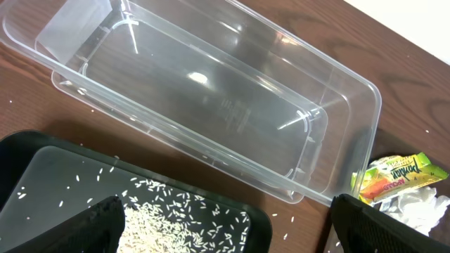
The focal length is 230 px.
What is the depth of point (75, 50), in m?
0.250
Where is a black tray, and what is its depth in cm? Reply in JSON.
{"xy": [21, 145], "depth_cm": 21.7}
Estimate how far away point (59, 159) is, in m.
0.238
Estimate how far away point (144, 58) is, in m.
0.283
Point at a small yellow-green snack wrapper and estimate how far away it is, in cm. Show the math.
Pixel: (397, 174)
Endpoints: (393, 156), (405, 191)
Span in the image = sqrt((405 - 393)**2 + (191 - 156)**2) = 37 px
Actual span ~ 5.0 cm
Distance from the camera = focal length * actual span / span in the image = 230 * 5.0 / 37 = 31.1 cm
